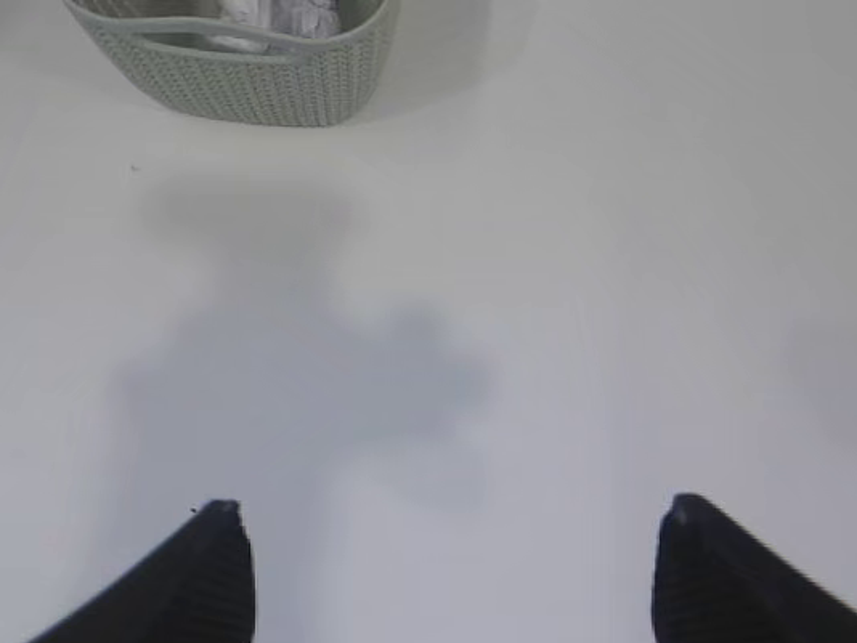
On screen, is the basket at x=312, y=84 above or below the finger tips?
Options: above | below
above
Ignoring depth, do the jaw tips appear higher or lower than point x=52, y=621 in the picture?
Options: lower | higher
higher
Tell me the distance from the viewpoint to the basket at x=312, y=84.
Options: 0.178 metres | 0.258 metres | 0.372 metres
0.372 metres
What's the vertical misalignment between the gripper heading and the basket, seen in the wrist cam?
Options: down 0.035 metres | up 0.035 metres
up 0.035 metres
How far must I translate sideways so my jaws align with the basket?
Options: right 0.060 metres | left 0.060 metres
left 0.060 metres
